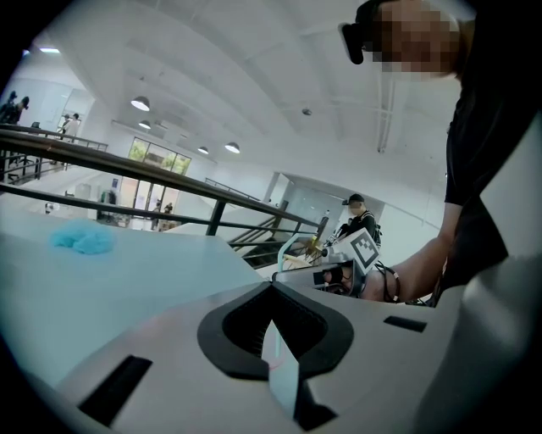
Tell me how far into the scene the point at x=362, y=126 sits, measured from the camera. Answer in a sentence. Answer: The camera is 2.39 meters from the point at x=362, y=126.
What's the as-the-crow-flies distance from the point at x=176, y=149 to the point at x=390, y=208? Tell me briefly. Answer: Roughly 9.65 meters in a straight line.
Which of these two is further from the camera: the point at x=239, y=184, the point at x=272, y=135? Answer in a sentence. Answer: The point at x=239, y=184 is further away.
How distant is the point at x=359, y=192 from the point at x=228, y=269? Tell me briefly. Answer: Roughly 3.55 meters.
